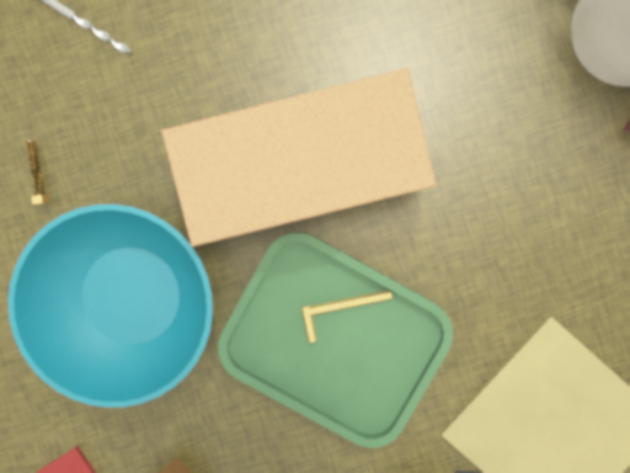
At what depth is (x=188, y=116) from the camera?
0.356 meters

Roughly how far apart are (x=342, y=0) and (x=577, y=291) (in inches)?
8.55

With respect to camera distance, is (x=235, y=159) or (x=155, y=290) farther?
(x=155, y=290)

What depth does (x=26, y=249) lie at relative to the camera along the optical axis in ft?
1.062

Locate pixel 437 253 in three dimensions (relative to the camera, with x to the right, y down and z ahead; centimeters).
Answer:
(7.2, 1.0, 36.0)

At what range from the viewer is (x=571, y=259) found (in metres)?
0.359

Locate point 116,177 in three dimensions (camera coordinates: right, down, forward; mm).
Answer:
(-117, -34, 359)

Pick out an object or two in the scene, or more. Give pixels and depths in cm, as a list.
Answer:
- tray [351, 349]: 36.2 cm
- tile [546, 412]: 36.2 cm
- bolt [36, 174]: 35.3 cm
- hex key [338, 306]: 35.5 cm
- bowl [110, 306]: 36.1 cm
- box [299, 157]: 30.7 cm

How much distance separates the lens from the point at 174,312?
14.18 inches

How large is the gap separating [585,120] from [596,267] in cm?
8.6

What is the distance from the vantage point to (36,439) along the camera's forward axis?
14.61 inches

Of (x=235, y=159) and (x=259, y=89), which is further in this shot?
(x=259, y=89)

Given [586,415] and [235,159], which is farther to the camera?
[586,415]

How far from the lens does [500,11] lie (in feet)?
1.148

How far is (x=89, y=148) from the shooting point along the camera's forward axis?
1.176ft

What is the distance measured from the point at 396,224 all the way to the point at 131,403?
178 mm

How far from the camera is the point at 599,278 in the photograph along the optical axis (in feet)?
1.180

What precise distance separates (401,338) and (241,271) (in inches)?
4.02
